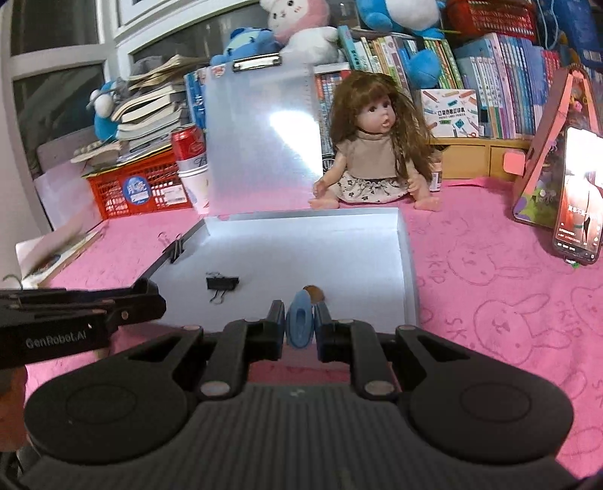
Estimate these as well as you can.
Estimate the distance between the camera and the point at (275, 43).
52.5 centimetres
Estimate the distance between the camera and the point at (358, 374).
6.3 centimetres
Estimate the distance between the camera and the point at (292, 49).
49.8 centimetres
